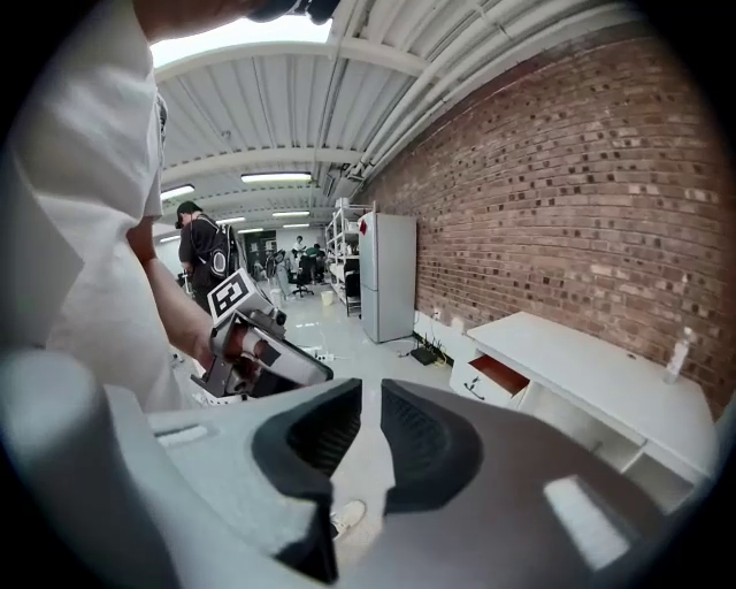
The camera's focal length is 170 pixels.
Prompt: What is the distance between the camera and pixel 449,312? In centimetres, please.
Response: About 168.0 centimetres

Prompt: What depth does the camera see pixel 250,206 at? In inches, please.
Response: About 172.7 inches

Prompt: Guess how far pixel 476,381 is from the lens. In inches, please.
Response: About 23.9 inches

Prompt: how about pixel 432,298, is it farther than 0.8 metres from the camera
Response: Yep

